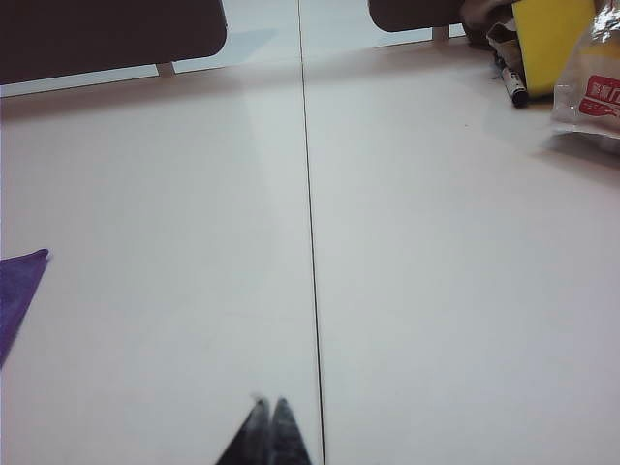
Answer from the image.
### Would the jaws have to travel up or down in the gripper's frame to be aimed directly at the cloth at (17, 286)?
Down.

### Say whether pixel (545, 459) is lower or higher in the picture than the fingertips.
Lower.

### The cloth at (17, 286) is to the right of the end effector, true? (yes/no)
No.

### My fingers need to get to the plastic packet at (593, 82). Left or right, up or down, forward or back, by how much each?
21.3 cm right, 0.3 cm up, 28.6 cm forward.

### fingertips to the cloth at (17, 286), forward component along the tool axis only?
Approx. 17.7 cm.

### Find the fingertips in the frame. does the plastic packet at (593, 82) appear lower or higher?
Higher.

